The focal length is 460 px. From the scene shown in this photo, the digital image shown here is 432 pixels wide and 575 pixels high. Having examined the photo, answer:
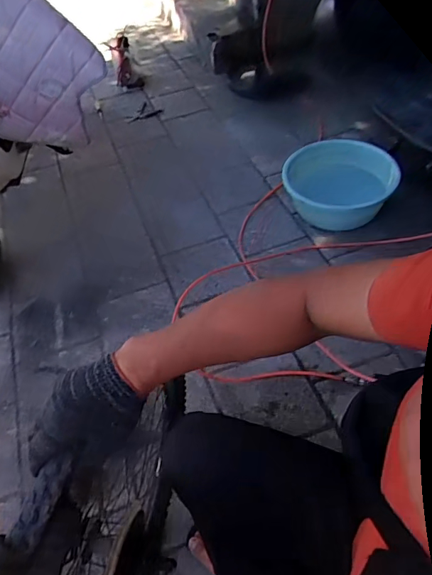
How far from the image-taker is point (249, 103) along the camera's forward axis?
211.0 cm

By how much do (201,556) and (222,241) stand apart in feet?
3.215

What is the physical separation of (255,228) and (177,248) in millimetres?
281

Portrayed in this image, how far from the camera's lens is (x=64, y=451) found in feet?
1.551

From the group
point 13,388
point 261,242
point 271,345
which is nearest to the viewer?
point 271,345

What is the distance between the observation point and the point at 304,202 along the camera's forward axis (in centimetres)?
149.3

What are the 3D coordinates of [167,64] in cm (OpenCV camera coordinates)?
(-26.2, -119.9, 245.6)

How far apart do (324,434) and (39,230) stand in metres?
1.248

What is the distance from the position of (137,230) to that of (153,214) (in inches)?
3.59

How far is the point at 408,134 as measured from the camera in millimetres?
1474

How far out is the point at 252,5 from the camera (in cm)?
240.3

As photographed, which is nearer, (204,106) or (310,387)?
(310,387)

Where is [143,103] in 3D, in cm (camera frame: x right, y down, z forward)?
(-35.3, -89.3, 221.0)

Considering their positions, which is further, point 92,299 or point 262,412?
point 92,299

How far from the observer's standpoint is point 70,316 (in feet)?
4.591

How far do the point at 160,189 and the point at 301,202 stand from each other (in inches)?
23.05

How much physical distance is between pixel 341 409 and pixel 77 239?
3.644 ft

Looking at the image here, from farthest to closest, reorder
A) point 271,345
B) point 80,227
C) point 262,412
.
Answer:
point 80,227 → point 262,412 → point 271,345

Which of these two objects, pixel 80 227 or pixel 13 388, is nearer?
pixel 13 388

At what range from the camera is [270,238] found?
1554 mm

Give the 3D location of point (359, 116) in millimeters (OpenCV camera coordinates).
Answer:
(630, -752, 2007)

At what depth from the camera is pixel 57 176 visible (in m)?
1.854

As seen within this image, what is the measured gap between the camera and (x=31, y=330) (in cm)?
136.9
